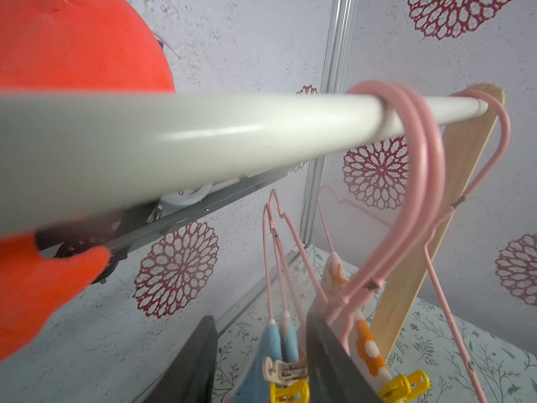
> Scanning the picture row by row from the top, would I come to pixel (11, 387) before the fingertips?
No.
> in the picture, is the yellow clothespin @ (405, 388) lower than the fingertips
Yes.
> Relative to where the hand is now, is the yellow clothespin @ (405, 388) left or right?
Looks like right.
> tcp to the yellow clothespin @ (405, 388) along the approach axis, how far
0.045 m along the approach axis.
